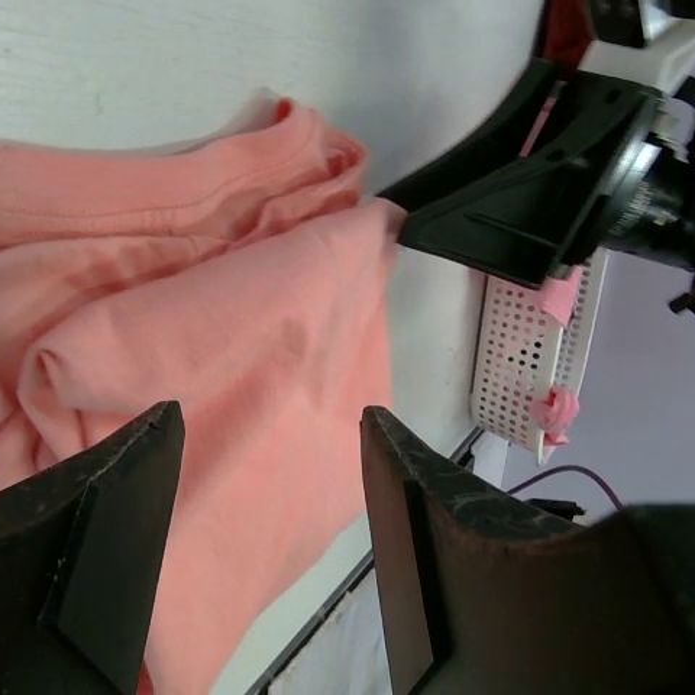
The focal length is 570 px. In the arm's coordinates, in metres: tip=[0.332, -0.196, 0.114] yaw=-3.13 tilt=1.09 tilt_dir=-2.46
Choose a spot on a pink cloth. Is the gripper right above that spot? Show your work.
Pink cloth: at (84, 288)
Going straight down, the gripper lands at: (137, 380)
Offset right in the image: about 0.005 m (measured in the arm's xy plane; from this camera angle, the point appears left of the landing spot)
Offset up in the image: about 0.025 m
Image right, in the arm's axes = (cos(yaw), sin(yaw)) = (cos(-3.13), sin(-3.13)) = (-1.000, -0.012)
Image up, in the arm's axes = (-sin(yaw), cos(yaw)) = (0.012, -1.000)
Move = offset right * image right + offset up * image up = 0.005 * (-1.000, -0.012) + 0.025 * (0.012, -1.000) = (-0.005, -0.025) m
Target = tip + move = (0.332, -0.196) + (-0.005, -0.025) = (0.327, -0.221) m
Distance to move = sqrt((-0.005)^2 + (-0.025)^2) = 0.025 m
Lined up (within 0.02 m)? 0.025 >= 0.02, so no
